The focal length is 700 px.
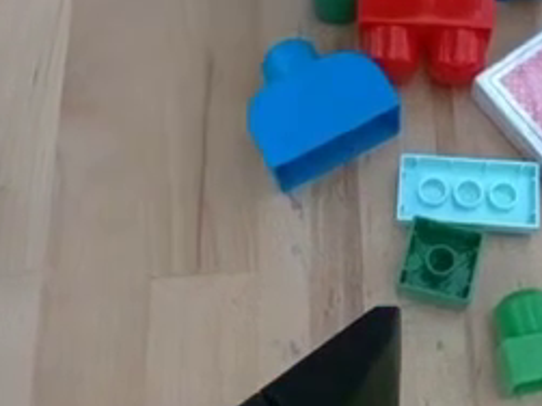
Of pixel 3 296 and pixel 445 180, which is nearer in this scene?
pixel 445 180

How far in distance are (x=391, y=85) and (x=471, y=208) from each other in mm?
77

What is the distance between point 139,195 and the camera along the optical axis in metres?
0.34

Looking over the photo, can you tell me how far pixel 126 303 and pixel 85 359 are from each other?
0.03m

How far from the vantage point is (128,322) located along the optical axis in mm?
321

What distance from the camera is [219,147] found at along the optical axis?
34.1 centimetres

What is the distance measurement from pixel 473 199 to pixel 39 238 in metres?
0.19

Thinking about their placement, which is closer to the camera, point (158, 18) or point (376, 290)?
point (376, 290)

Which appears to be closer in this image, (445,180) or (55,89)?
(445,180)

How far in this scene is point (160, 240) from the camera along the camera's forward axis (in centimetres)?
33.1

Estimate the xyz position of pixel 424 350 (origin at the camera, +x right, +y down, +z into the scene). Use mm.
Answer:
(66, 64, 295)

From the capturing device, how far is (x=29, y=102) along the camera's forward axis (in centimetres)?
36.3

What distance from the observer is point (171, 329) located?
1.039 feet

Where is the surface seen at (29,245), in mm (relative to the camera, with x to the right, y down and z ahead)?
(-102, 19, 339)

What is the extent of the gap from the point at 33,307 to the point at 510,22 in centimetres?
25.9

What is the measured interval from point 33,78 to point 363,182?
0.17 metres

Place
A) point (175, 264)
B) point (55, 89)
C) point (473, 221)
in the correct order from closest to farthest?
point (473, 221), point (175, 264), point (55, 89)

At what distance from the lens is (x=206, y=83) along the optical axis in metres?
0.35

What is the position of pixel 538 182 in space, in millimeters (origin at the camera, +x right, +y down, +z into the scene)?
(119, -9, 296)

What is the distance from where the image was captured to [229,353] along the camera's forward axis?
30.9 cm

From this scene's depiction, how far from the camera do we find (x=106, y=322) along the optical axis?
322mm

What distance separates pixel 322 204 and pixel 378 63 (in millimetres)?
70

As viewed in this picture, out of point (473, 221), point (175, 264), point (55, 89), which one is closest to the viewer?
point (473, 221)
